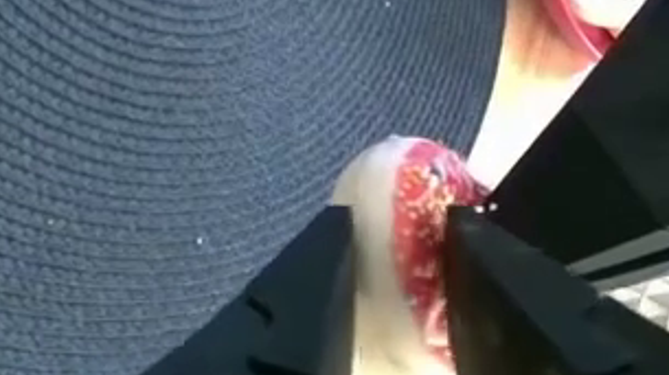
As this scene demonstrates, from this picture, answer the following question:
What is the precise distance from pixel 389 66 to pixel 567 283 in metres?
0.24

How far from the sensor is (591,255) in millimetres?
123

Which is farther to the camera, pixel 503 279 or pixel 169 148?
pixel 169 148

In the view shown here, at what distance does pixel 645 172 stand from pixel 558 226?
17 mm

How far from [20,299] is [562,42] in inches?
12.42

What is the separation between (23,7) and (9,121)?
0.114 ft

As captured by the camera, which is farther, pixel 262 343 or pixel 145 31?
pixel 145 31

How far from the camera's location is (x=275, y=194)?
27.1 centimetres

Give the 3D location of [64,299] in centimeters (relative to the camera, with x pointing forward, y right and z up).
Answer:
(22.1, -8.2, -3.3)

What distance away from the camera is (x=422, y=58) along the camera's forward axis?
324mm

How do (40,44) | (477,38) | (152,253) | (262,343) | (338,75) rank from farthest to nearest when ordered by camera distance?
(477,38), (338,75), (152,253), (40,44), (262,343)

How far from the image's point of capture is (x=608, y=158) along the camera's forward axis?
12.3 centimetres

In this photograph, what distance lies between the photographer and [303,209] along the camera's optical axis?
28.0cm

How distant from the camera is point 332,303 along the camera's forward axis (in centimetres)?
7.5

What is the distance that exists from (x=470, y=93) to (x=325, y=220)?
0.26 meters

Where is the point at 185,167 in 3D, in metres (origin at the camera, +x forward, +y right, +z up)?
(0.246, -0.051, 0.007)

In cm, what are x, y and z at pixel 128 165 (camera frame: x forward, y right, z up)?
(23.2, -6.7, 0.8)

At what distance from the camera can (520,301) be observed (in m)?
0.07

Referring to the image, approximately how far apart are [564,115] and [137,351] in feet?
0.54

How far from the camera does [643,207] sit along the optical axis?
0.12 m

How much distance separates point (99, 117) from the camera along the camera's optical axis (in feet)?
0.74

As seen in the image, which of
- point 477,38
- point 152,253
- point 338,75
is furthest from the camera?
point 477,38

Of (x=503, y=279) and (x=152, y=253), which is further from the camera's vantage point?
(x=152, y=253)
